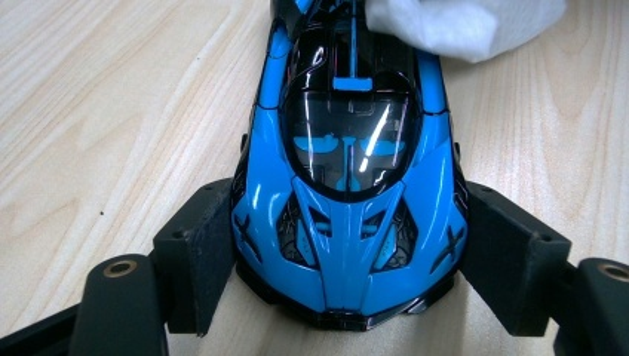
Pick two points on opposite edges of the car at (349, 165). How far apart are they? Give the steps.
Real span ≈ 5.8 cm
Edge pixels: (238, 165), (459, 165)
Span in the image = 459 - 238 = 221 px
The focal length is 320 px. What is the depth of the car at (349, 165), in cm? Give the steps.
Distance = focal length × real span / span in the image = 320 × 5.8 / 221 = 8.4 cm
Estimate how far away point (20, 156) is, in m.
0.129
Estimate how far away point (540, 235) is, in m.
0.063
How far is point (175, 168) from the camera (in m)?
0.124
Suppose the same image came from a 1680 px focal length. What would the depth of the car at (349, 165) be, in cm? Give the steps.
Distance = focal length × real span / span in the image = 1680 × 5.8 / 221 = 44.1 cm
